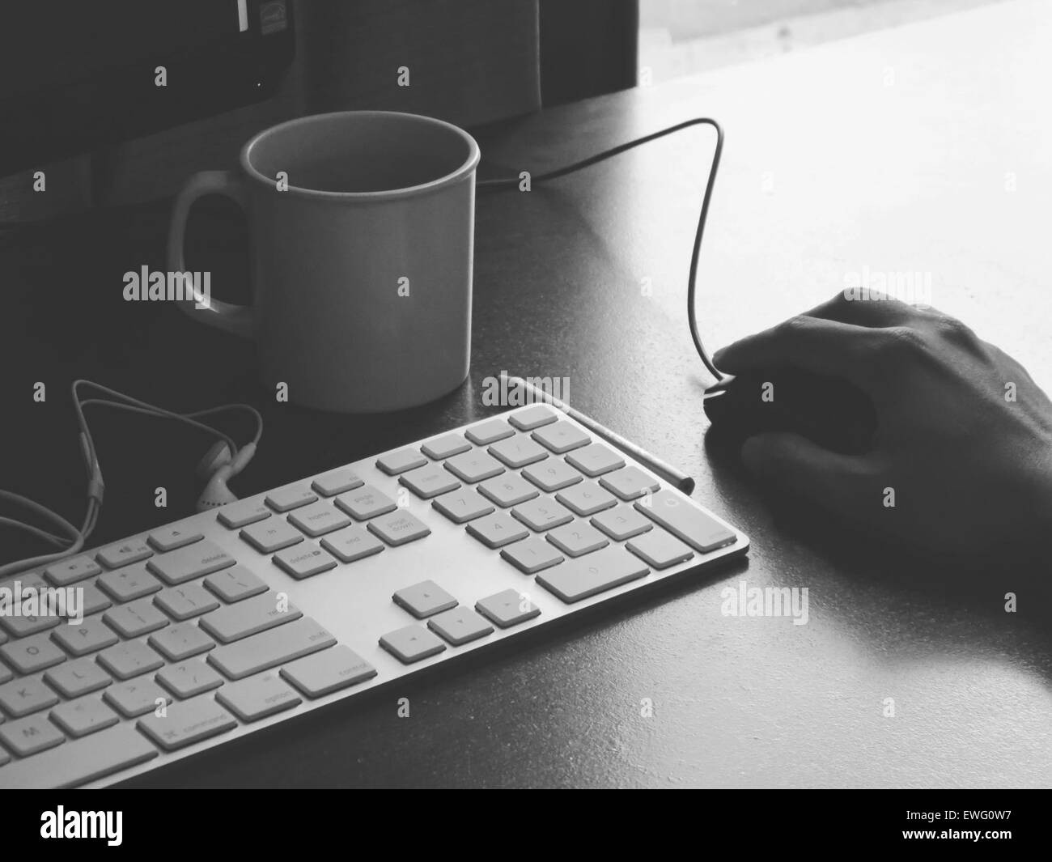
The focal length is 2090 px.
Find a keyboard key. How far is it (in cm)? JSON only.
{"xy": [270, 648], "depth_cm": 62.3}
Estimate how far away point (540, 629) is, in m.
0.643
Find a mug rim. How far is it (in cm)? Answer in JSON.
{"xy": [364, 195], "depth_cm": 71.0}
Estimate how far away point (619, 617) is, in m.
0.655
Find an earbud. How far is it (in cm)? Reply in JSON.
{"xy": [222, 475], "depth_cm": 70.7}
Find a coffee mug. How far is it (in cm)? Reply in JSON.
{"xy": [351, 258], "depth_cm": 72.0}
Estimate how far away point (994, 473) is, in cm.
68.1
